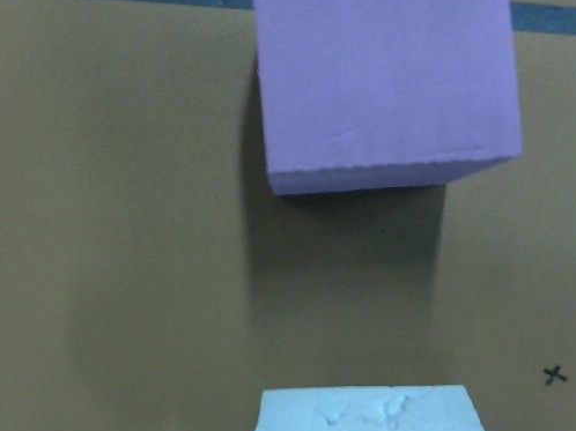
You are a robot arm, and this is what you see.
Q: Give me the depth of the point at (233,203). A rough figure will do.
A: 19 cm
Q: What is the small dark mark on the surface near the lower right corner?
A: A small black cross
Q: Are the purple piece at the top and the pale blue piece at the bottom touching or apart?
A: They are apart, with a clear gap between them.
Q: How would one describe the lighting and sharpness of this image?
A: Rather dim and slightly soft
